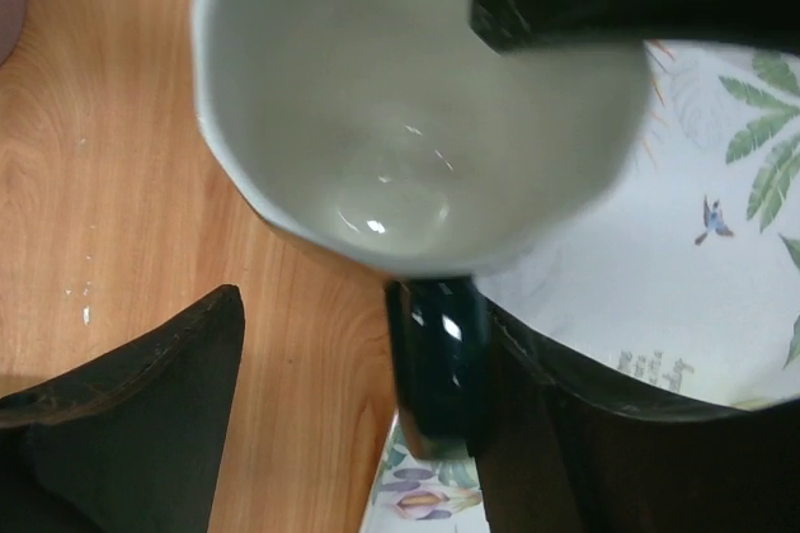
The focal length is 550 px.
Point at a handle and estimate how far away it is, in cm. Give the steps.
Position in the image: (437, 307)
Edge pixels: (394, 372), (486, 365)
Size in the image = √((486 - 394)² + (372 - 365)²) = 92 px
Actual size ≈ 1.8 cm
Depth = focal length · actual size / size in the image = 550 · 1.8 / 92 = 10.8 cm
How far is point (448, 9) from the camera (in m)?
0.126
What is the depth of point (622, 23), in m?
0.090
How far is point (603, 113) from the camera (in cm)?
10.1
